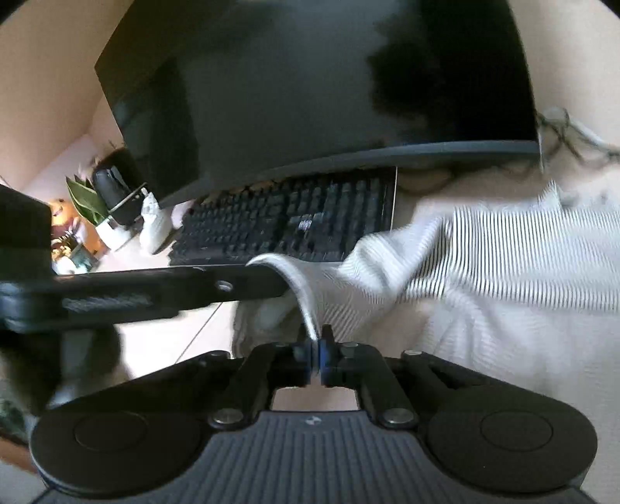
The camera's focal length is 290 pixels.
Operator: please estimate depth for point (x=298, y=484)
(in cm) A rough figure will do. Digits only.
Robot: 4
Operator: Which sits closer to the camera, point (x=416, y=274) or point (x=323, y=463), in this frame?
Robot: point (x=323, y=463)
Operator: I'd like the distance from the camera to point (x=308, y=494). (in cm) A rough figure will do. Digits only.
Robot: 4
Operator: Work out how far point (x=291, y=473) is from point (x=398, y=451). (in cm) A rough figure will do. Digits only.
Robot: 2
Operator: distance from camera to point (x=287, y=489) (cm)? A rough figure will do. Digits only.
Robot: 4
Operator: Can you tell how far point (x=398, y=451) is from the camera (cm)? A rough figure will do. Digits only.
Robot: 5
